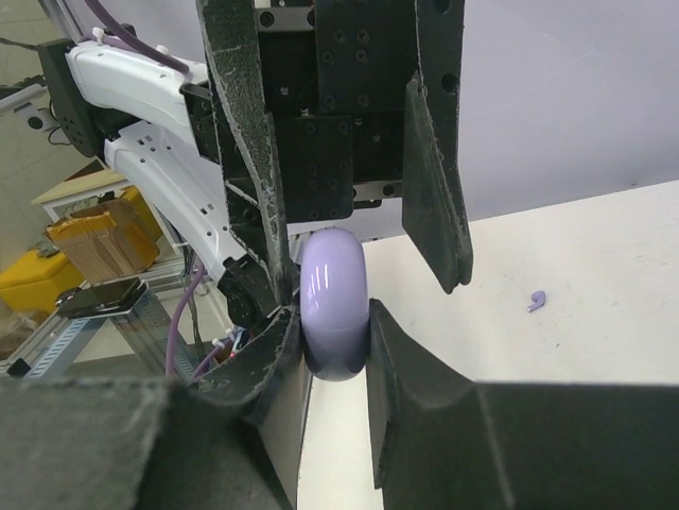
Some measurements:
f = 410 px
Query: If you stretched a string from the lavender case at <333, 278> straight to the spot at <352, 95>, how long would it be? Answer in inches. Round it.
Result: Approximately 4 inches.
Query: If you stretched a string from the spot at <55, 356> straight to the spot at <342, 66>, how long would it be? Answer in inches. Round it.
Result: Approximately 29 inches.
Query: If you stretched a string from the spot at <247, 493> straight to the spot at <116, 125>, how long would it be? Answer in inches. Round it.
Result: Approximately 19 inches.
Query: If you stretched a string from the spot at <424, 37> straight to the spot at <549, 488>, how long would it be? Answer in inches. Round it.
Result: Approximately 7 inches.
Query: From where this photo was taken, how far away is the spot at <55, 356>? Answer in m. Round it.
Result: Approximately 0.67 meters.
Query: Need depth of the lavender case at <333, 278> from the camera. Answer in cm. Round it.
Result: Its depth is about 12 centimeters.
